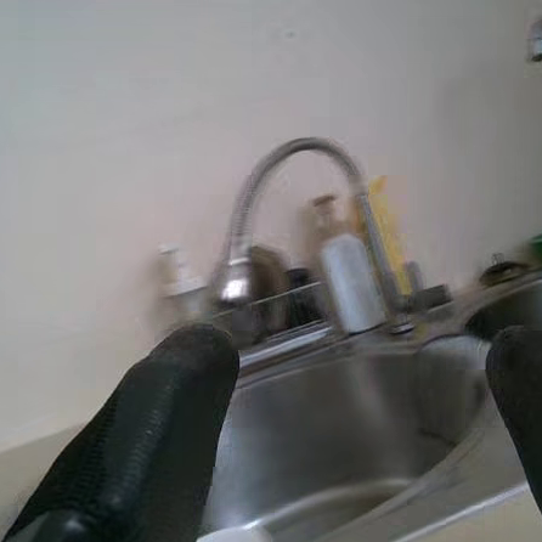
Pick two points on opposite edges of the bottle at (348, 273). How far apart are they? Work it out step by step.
Physical size ~ 18.8 cm
Opposite edges: (322, 196), (367, 329)
Apparent size = sqrt((367 - 322)**2 + (329 - 196)**2) = 140 px
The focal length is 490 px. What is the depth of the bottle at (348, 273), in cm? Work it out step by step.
Depth = focal length * physical size / apparent size = 490 * 18.8 / 140 = 65.8 cm
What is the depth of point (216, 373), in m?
0.092
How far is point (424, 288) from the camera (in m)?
0.740
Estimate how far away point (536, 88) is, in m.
0.799
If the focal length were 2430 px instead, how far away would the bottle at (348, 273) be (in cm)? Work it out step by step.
Depth = focal length * physical size / apparent size = 2430 * 18.8 / 140 = 326.3 cm
